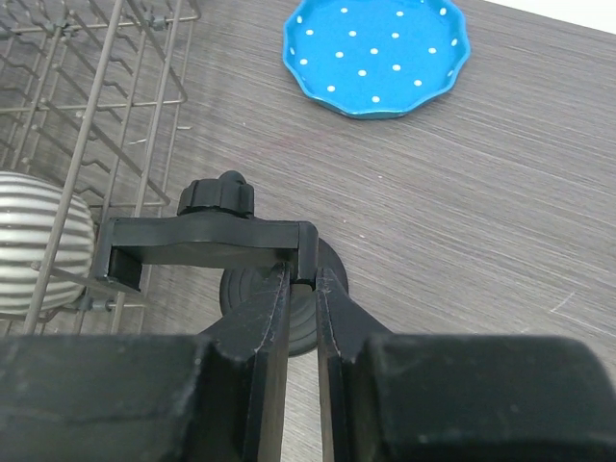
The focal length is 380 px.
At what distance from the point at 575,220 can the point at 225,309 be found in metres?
0.324

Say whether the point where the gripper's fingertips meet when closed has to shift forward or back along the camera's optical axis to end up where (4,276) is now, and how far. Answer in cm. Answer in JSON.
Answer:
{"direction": "forward", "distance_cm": 7.4}

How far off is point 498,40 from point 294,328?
381 mm

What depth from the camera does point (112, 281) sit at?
0.128m

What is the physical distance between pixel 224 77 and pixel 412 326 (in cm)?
32.9

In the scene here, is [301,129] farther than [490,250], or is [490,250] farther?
[301,129]

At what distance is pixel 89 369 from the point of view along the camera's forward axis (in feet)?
0.106

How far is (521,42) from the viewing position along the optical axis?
41.2 cm

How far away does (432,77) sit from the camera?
1.283 ft

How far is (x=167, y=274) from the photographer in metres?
0.347

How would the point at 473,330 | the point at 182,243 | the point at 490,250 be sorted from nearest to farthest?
the point at 182,243 < the point at 473,330 < the point at 490,250

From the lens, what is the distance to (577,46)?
1.328ft

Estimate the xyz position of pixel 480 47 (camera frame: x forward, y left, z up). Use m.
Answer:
(0.412, -0.189, 0.202)

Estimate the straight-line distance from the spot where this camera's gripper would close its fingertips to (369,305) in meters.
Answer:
0.191

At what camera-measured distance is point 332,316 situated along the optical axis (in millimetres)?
92

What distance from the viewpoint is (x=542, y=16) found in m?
0.422

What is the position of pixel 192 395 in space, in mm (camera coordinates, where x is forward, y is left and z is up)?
(36, 11, -16)

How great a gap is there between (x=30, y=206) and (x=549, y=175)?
0.425 m

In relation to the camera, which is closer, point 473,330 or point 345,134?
point 473,330

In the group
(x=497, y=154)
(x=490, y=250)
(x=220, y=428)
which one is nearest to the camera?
(x=220, y=428)

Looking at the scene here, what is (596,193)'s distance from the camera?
0.347 m

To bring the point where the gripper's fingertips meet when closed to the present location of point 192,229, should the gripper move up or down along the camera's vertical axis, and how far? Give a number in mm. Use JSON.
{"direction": "up", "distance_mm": 18}

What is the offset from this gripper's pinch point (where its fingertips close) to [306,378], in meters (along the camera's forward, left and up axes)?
(0.159, 0.000, -0.104)

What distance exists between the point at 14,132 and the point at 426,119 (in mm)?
438

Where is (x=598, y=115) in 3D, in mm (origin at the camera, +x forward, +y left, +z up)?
(375, -290, 115)

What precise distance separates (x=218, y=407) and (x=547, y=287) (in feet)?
1.149
